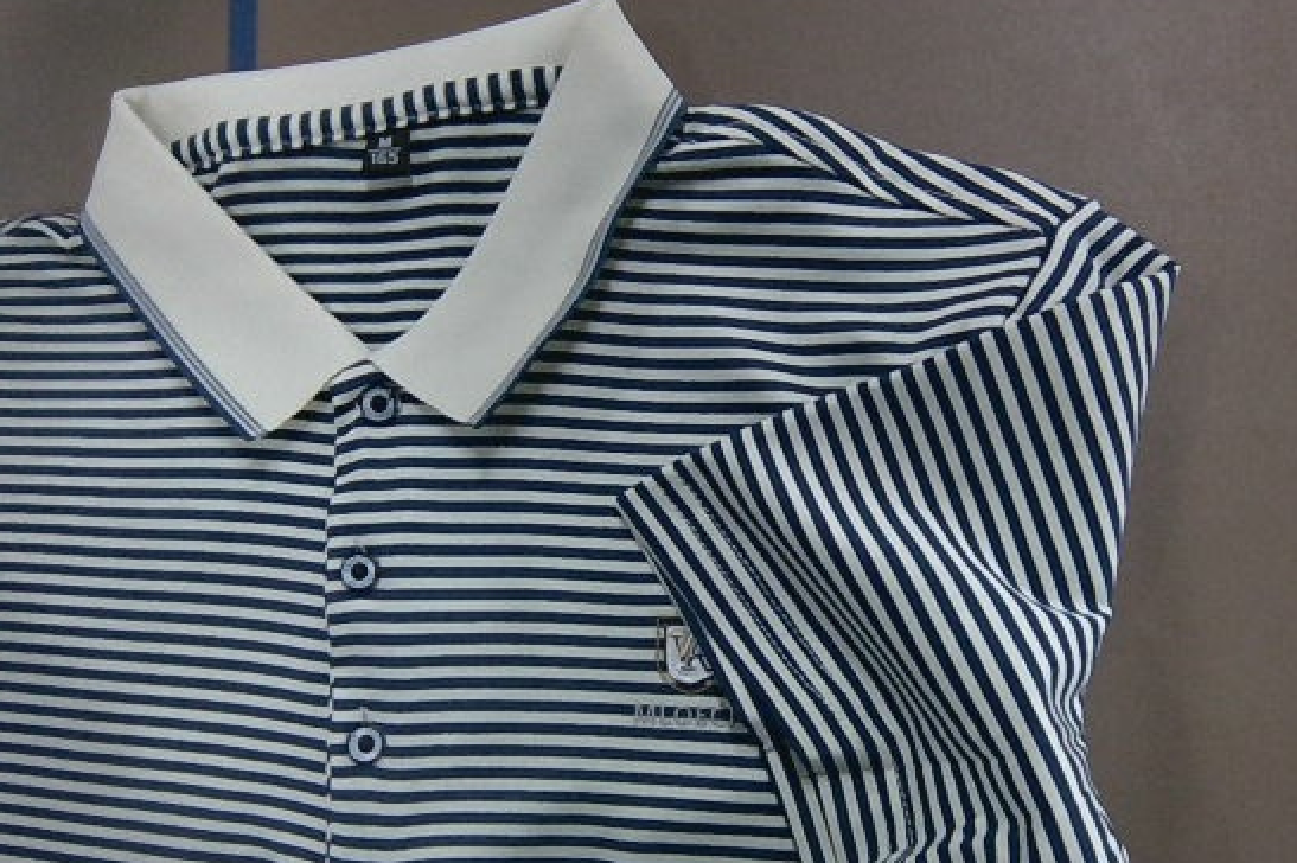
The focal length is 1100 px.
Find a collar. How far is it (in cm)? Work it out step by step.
Pixel: (259, 347)
Endpoints: (125, 292), (627, 190)
Span in pixels = √((627 − 125)² + (292 − 190)²) = 512 px
True span ≈ 15.8 cm
Depth = focal length × true span ÷ span in pixels = 1100 × 15.8 ÷ 512 = 33.9 cm
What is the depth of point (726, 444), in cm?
30.4
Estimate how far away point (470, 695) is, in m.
0.311
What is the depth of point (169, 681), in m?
0.327
